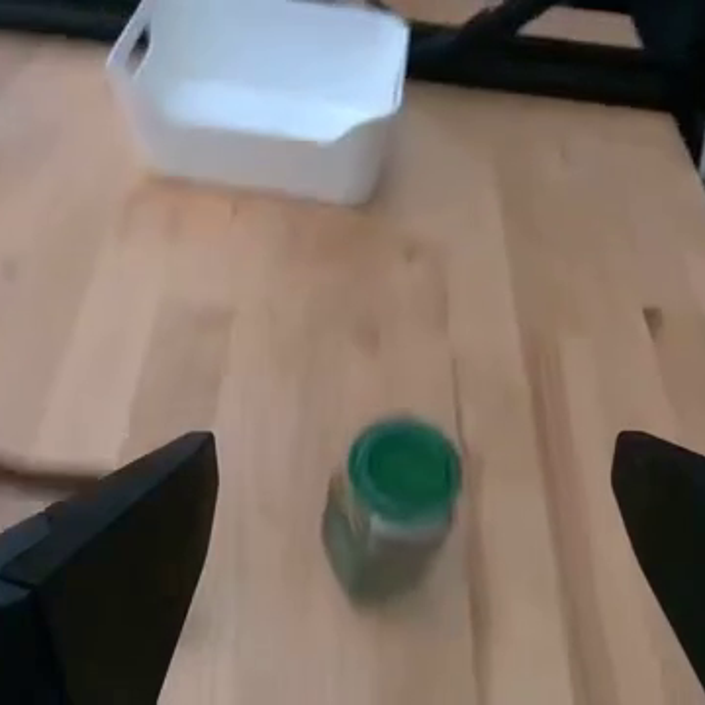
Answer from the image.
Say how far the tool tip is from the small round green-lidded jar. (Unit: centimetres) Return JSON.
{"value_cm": 13.2}

